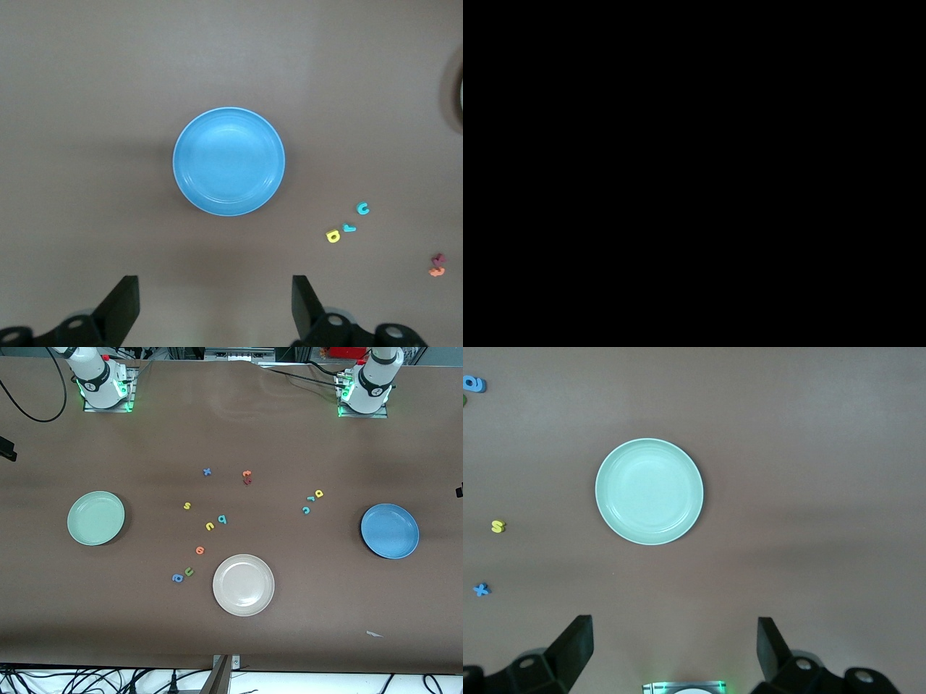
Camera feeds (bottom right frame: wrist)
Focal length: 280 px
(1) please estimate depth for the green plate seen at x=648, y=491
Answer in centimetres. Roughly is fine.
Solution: 53 cm.
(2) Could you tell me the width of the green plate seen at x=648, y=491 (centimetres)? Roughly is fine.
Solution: 20 cm.
